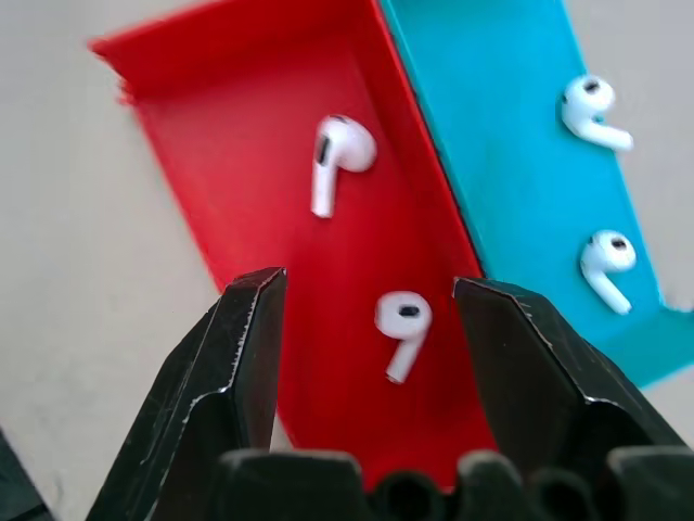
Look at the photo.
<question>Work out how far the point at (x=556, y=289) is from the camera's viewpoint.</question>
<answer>about 0.150m</answer>
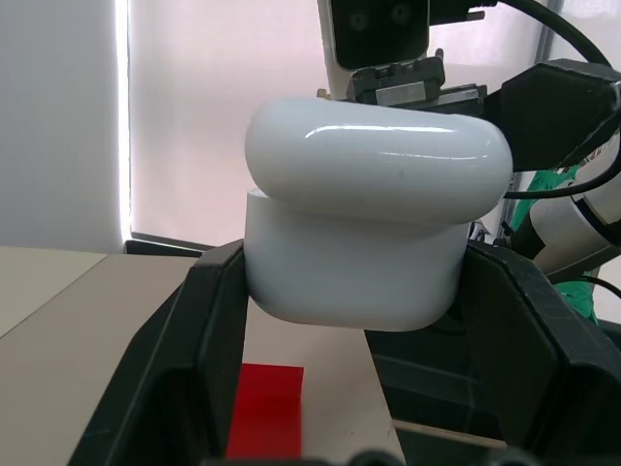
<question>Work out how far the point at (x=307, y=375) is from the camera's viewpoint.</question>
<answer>about 0.371m</answer>
